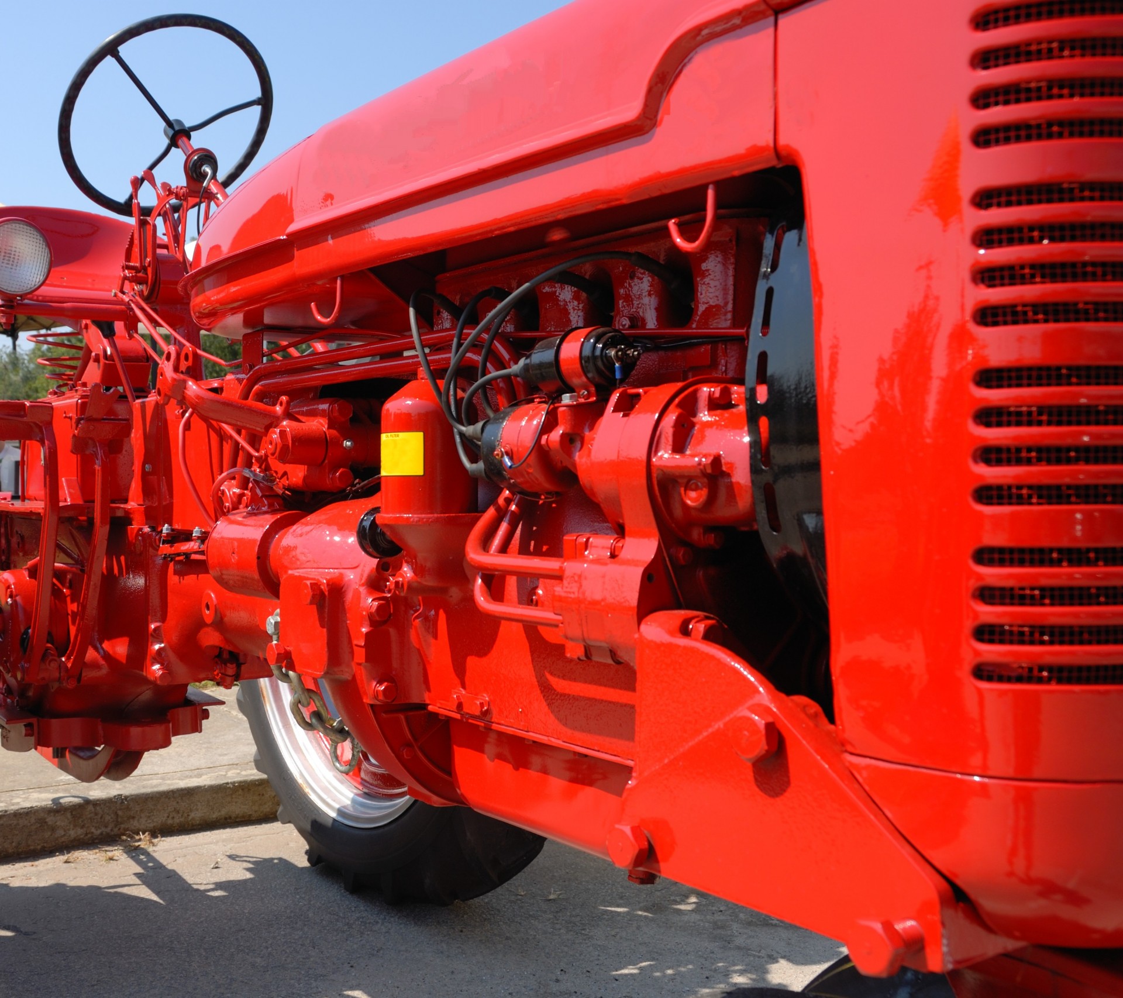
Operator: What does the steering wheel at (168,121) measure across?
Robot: 1.5 ft, roughly.
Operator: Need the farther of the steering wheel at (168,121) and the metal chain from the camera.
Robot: The steering wheel is the more distant one.
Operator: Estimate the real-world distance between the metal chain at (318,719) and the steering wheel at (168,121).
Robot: It's about 4.5 ft.
